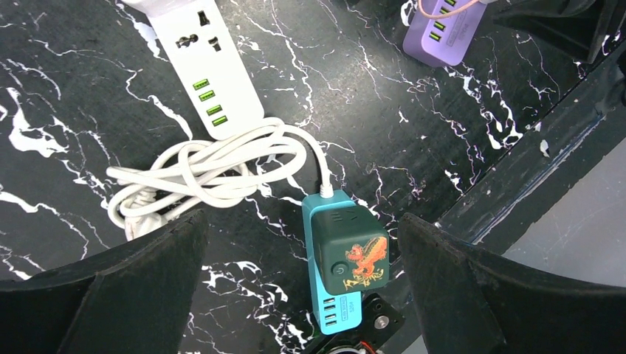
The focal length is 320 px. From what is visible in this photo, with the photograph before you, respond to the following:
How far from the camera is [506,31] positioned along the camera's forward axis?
1.090ft

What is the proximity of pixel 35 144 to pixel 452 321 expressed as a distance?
0.32 meters

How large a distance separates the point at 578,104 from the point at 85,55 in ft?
1.74

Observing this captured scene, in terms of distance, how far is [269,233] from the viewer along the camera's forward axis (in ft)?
1.10

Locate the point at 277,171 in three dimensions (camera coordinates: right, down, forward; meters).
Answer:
(-0.024, -0.007, 0.260)

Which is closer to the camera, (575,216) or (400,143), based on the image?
(400,143)

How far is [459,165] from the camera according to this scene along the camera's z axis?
369mm

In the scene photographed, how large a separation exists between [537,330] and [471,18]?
30.3 cm

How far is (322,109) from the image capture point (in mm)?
308

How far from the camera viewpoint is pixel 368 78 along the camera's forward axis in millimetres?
310

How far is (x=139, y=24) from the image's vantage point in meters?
0.25

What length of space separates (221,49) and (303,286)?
0.26m

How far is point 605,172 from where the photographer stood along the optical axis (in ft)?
1.42

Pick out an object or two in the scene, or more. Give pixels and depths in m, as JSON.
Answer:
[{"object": "teal strip", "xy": [324, 303], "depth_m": 0.344}, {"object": "white strip", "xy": [210, 67], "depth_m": 0.245}, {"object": "dark green adapter", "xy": [347, 254], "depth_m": 0.256}]

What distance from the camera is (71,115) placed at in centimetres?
25.7

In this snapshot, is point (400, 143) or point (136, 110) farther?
point (400, 143)

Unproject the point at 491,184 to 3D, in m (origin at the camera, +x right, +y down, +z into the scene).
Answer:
(0.228, 0.005, 0.393)
